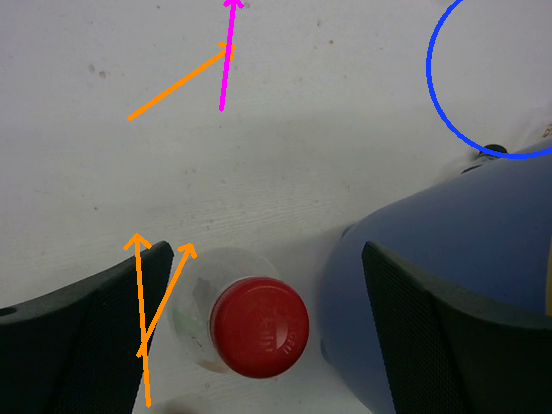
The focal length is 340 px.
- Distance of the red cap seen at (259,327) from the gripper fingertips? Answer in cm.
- About 5 cm
